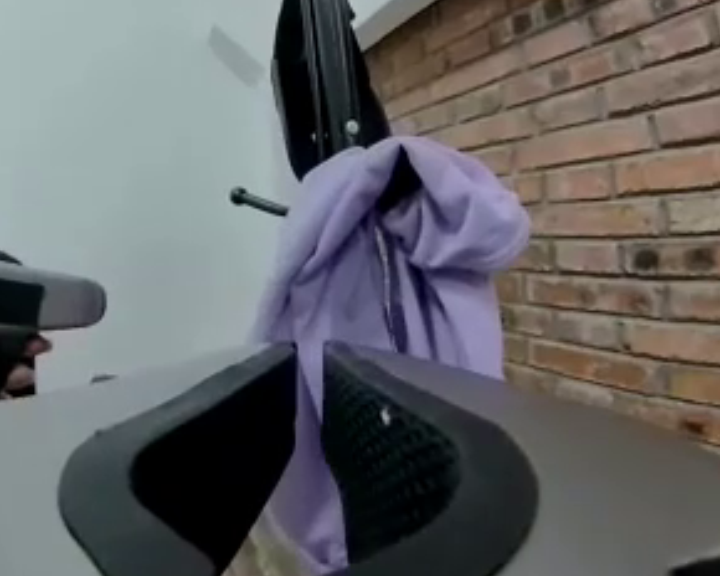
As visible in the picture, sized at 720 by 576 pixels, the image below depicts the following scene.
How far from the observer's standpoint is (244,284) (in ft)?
3.782

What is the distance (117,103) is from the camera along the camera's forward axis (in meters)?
0.872

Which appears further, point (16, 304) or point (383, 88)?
point (383, 88)

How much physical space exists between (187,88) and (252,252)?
1.873 feet

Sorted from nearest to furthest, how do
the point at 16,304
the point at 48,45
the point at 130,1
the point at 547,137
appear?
the point at 16,304
the point at 547,137
the point at 48,45
the point at 130,1

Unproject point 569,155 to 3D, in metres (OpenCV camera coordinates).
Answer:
(0.340, -0.189, 0.545)

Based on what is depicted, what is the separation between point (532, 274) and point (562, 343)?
0.418 ft

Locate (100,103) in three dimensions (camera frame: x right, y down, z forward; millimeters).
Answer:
(-769, -504, 846)

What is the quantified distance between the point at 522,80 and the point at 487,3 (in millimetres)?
174

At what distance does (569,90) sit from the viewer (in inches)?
20.05

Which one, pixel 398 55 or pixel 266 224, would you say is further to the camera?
pixel 266 224

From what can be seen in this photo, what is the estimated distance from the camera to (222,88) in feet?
3.378

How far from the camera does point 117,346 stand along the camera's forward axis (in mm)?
981

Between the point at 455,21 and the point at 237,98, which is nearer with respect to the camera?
the point at 455,21

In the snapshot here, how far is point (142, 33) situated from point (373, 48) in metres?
0.757

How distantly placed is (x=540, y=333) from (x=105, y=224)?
3.553 feet

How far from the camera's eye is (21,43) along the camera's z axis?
0.678 metres

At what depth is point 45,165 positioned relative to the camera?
79.9 centimetres

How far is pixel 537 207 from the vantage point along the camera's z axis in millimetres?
618

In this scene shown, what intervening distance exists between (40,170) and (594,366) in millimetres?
1351

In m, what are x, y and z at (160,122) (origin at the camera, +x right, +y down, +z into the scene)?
(-0.604, -0.472, 0.947)

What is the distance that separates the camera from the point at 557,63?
509 millimetres

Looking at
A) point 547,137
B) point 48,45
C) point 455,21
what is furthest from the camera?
point 48,45
